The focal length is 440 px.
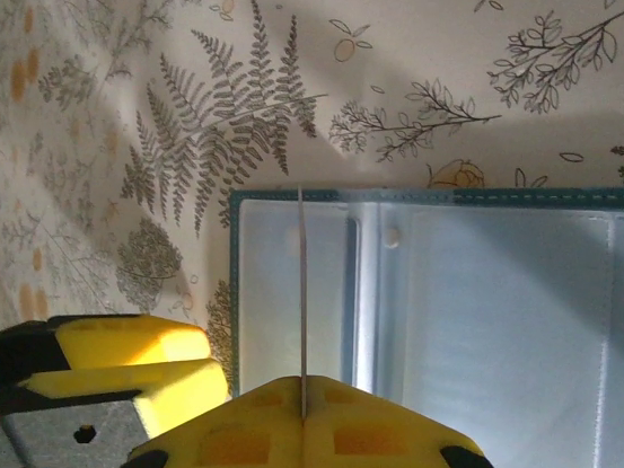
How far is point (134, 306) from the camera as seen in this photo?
10.35 inches

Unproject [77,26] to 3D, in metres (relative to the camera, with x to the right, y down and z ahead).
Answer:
(-0.164, -0.145, 0.299)

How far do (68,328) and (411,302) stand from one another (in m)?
0.140

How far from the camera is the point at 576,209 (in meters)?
0.107

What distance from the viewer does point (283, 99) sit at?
177 mm

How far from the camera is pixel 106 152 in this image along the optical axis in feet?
0.909

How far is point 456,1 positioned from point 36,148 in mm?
357

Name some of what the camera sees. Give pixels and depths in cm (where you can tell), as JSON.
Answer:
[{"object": "thin card", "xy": [304, 302]}, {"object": "card holder", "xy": [475, 325], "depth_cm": 12.3}, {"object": "table", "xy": [419, 54], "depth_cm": 13.9}]

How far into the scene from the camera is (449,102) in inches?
5.26

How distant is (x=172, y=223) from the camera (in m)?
0.232

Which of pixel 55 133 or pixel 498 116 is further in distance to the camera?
pixel 55 133

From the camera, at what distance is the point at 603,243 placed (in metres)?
0.103

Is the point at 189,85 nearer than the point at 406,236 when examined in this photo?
No

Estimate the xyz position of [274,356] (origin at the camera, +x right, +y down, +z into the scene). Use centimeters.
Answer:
(-1.5, 4.9, 17.5)

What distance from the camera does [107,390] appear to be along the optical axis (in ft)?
0.436

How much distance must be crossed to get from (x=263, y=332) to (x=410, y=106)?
0.103 metres

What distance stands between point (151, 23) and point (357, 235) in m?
0.180

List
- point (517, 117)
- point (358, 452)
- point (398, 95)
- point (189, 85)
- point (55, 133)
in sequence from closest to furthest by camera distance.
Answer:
1. point (358, 452)
2. point (517, 117)
3. point (398, 95)
4. point (189, 85)
5. point (55, 133)
